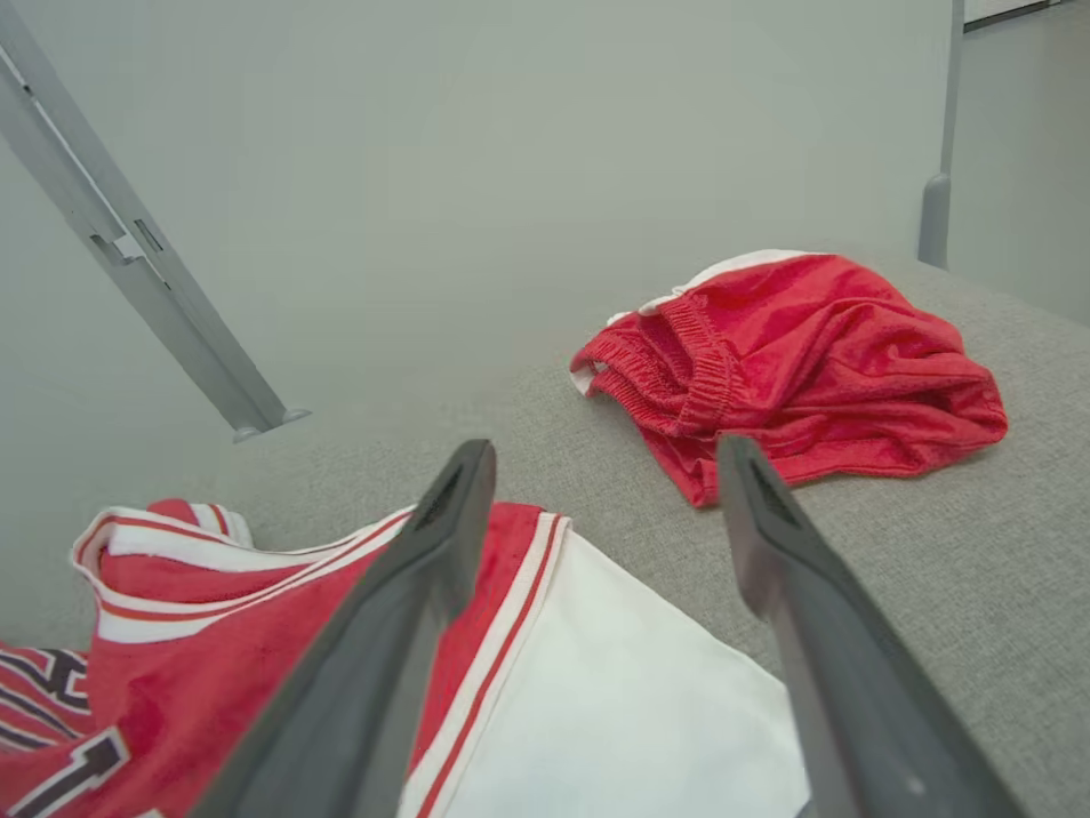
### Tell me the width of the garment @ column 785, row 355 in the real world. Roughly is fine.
16 cm

